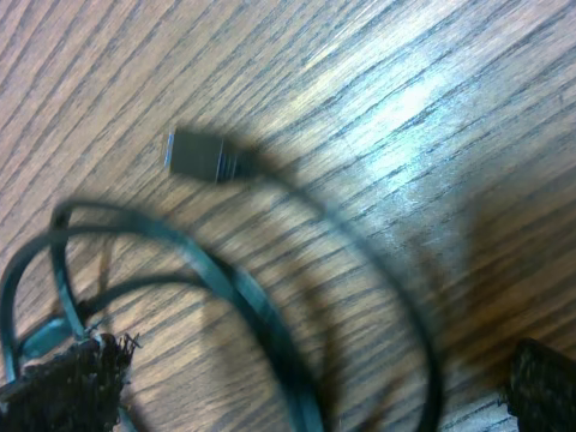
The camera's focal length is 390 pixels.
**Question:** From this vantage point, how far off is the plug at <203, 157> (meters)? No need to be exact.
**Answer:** roughly 0.13m

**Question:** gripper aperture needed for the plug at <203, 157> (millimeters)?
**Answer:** roughly 15mm

